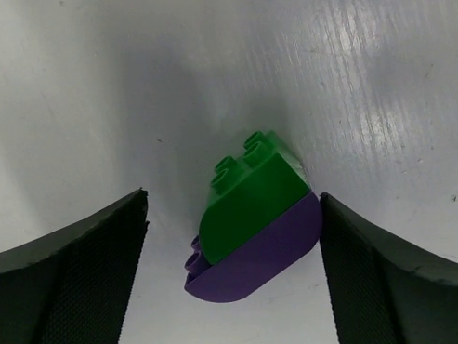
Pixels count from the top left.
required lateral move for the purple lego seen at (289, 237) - right
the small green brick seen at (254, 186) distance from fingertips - 1.0in
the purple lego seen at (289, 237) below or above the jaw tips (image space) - below
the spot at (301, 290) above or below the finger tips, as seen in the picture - below
